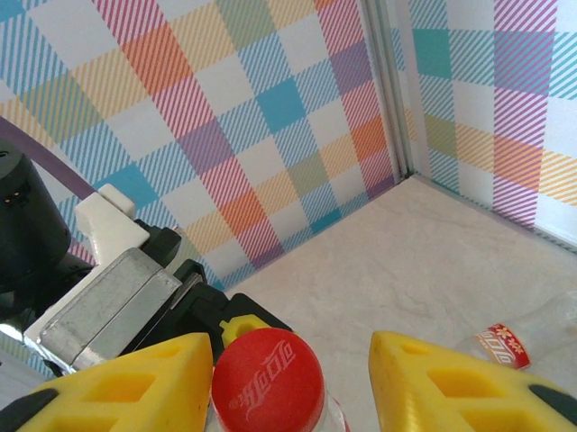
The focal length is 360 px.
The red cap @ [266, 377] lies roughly 0.9 centimetres from the fingertips.
